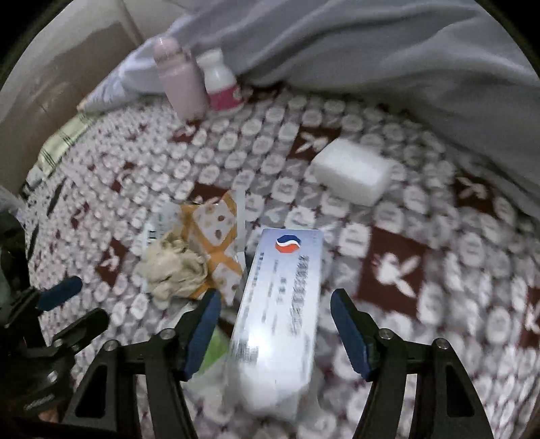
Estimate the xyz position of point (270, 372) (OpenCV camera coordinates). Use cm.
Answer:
(-0.1, 6.5, 8.7)

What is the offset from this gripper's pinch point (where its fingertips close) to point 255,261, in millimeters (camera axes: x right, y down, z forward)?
(-12, -22, 11)

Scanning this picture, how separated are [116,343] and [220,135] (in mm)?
262

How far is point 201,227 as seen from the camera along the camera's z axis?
0.450 feet

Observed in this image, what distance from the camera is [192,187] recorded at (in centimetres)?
22.6

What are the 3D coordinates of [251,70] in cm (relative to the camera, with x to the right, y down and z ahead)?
(-2.9, -23.7, 22.1)

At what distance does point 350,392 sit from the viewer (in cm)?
10.5

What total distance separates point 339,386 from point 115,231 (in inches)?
12.05

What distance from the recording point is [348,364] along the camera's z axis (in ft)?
0.381

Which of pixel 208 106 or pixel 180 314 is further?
pixel 208 106

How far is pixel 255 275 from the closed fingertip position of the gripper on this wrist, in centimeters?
1.8

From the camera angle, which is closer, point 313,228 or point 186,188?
point 313,228

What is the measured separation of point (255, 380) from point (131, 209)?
0.262m

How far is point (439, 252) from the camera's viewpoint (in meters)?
0.118

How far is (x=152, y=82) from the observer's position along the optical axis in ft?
1.117

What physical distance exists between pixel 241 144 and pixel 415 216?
205mm

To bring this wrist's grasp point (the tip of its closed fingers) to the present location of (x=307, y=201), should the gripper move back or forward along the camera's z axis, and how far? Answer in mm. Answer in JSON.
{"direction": "forward", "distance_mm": 50}

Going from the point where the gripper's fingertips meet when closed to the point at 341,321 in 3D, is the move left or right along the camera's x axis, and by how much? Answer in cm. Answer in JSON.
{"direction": "right", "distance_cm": 3.4}

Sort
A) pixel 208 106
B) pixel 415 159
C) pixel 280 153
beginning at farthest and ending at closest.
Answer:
pixel 208 106
pixel 280 153
pixel 415 159

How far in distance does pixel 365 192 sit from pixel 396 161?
2.69 inches

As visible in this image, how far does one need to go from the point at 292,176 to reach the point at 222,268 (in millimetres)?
111

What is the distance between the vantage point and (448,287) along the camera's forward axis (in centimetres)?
10.2

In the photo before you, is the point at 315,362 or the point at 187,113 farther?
the point at 187,113

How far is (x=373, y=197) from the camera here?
14.5cm

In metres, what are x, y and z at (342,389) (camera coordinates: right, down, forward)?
(0.048, 0.102, 0.108)

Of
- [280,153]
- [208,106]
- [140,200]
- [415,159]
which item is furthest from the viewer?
[208,106]

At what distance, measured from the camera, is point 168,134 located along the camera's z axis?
28.7 cm
